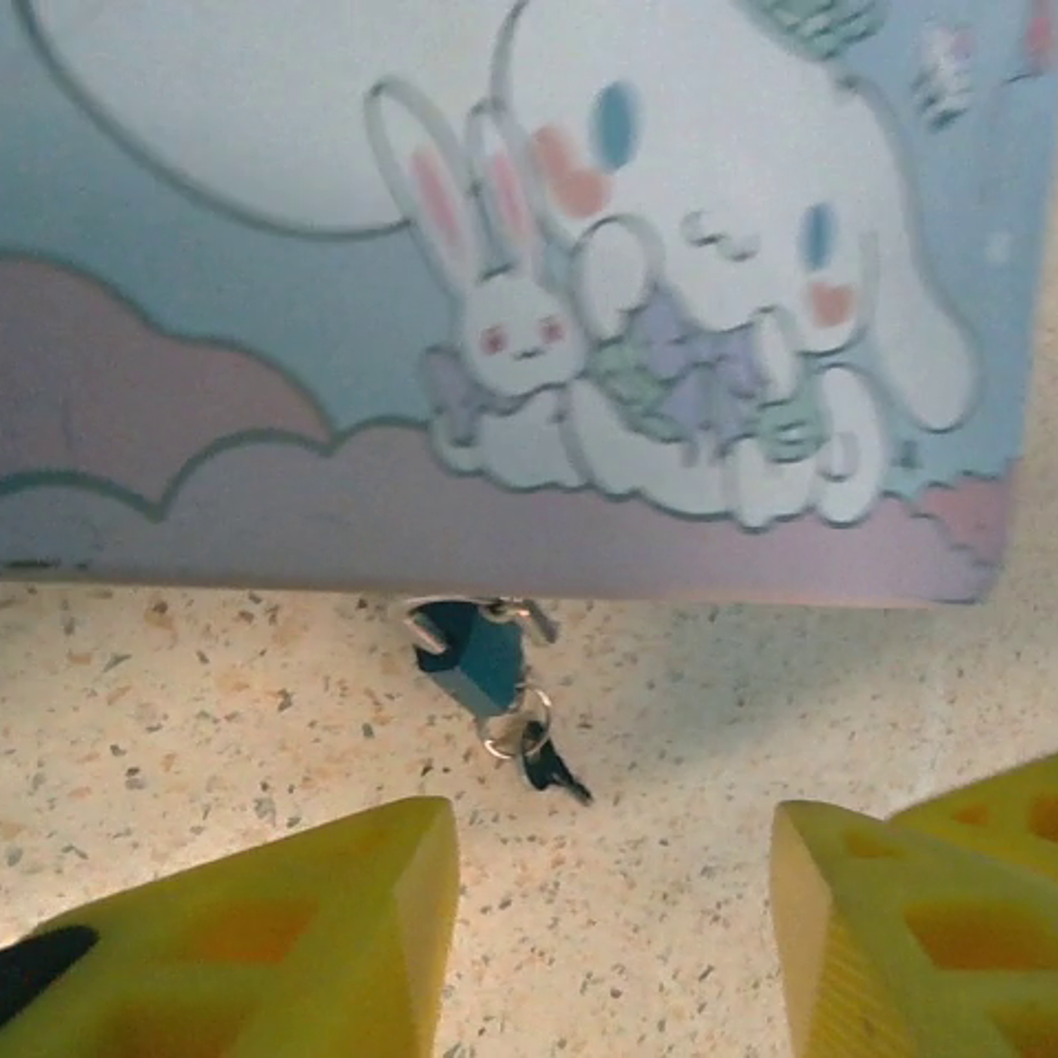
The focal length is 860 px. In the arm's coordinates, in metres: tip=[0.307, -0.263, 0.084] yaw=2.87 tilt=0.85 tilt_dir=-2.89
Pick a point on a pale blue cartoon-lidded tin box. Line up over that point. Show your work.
Pale blue cartoon-lidded tin box: at (638, 298)
Spot straight below the gripper: (315, 702)
Gap right in the picture ~ 0.001 m
Gap up in the picture ~ 0.057 m
Picture right, in the arm's axes = (cos(yaw), sin(yaw)) = (cos(2.87), sin(2.87)) = (-0.963, 0.268)
Picture up, in the arm's axes = (-sin(yaw), cos(yaw)) = (-0.268, -0.963)
Move = gap right * picture right + gap up * picture up = 0.001 * (-0.963, 0.268) + 0.057 * (-0.268, -0.963) = (-0.016, -0.055) m
New position = tip + move = (0.307, -0.263) + (-0.016, -0.055) = (0.291, -0.318) m
Length of the move = sqrt((-0.016)**2 + (-0.055)**2) = 0.057 m
Lined up before the move (within 0.02 m)? 0.057 >= 0.02, so no
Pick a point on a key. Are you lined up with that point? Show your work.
Key: at (545, 770)
Spot straight below the gripper: (315, 702)
Gap right in the picture ~ 0.048 m
Gap up in the picture ~ -0.024 m
Picture right, in the arm's axes = (cos(yaw), sin(yaw)) = (cos(2.87), sin(2.87)) = (-0.963, 0.268)
Picture up, in the arm's axes = (-sin(yaw), cos(yaw)) = (-0.268, -0.963)
Move = gap right * picture right + gap up * picture up = 0.048 * (-0.963, 0.268) + (-0.024) * (-0.268, -0.963) = (-0.040, 0.036) m
New position = tip + move = (0.307, -0.263) + (-0.040, 0.036) = (0.267, -0.227) m
Length of the move = sqrt((-0.040)**2 + 0.036**2) = 0.054 m
Lined up (within 0.02 m)? 0.054 >= 0.02, so no
